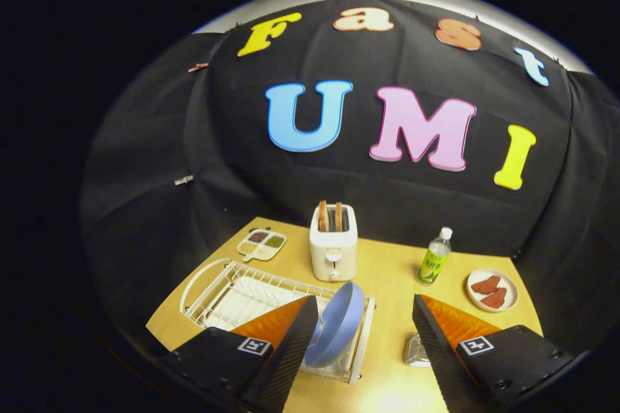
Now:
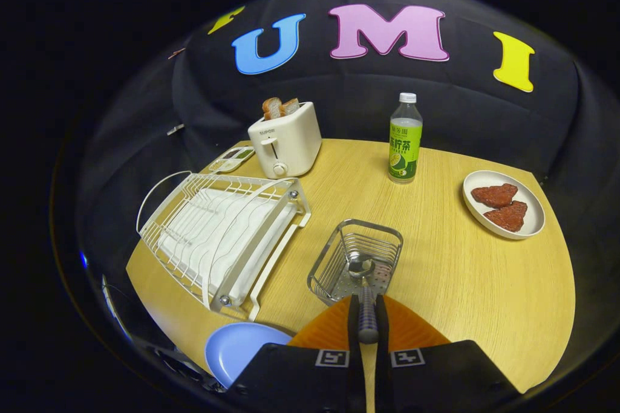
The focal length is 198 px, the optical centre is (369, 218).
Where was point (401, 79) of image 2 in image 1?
[422, 187]
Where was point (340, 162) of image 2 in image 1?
[376, 267]
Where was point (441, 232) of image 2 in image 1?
hidden
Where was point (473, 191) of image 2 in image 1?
[473, 285]
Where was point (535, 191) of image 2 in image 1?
[511, 276]
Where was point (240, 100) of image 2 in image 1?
[263, 170]
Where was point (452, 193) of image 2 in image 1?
[458, 287]
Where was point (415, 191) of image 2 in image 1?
[435, 291]
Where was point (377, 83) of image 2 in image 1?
[402, 190]
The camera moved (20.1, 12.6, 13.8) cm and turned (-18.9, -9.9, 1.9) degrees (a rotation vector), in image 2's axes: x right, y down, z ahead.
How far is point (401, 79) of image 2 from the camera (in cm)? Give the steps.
Same point in image 1: (422, 187)
Lens distortion: too large to triangulate
Estimated depth ≈ 43.7 cm
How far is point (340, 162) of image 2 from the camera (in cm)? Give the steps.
Same point in image 1: (376, 267)
Lens distortion: too large to triangulate
Estimated depth ≈ 47.2 cm
